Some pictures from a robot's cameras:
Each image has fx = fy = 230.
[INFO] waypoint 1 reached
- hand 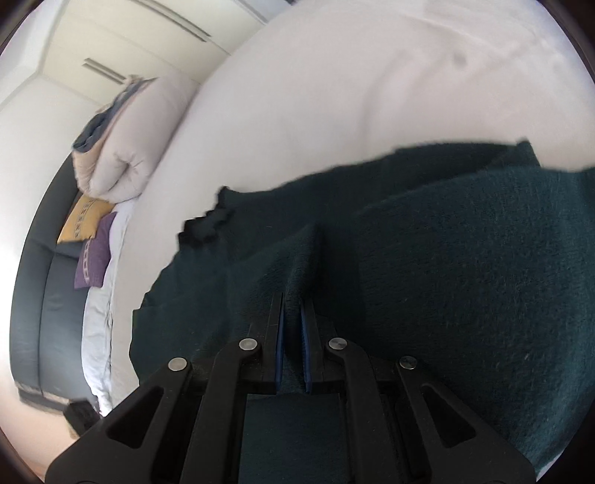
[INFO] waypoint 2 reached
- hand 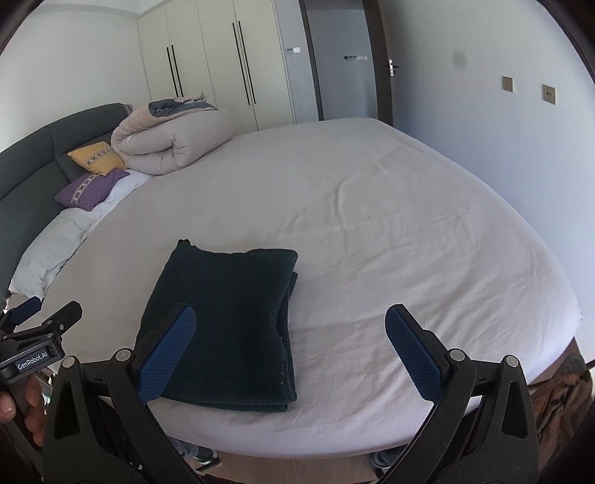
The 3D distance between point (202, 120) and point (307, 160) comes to 77.2 cm.
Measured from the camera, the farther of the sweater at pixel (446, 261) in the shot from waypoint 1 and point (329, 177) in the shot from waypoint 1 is point (329, 177) in the shot from waypoint 1.
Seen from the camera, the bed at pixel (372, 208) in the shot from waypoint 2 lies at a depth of 39.4 cm.
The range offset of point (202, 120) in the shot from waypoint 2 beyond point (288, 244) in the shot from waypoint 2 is 70.0 cm.
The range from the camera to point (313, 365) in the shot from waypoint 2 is 20.3 cm.
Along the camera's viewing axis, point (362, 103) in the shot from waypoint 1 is 14.8 cm out.
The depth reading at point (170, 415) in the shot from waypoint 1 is 4.2 cm.
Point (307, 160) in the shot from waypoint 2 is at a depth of 67.0 cm.
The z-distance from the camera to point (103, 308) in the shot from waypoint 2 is 30.1 cm.
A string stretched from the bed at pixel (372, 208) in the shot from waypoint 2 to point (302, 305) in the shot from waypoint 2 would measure 22.8 cm.
